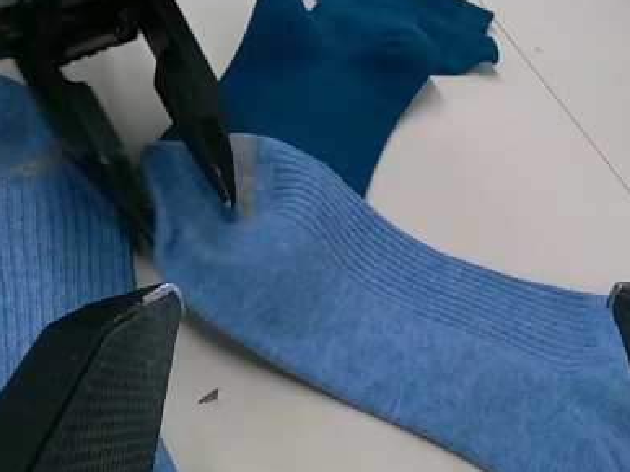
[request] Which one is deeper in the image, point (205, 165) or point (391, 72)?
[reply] point (391, 72)
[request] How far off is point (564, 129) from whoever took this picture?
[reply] around 13.5 inches
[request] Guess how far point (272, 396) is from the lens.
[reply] around 7.8 inches
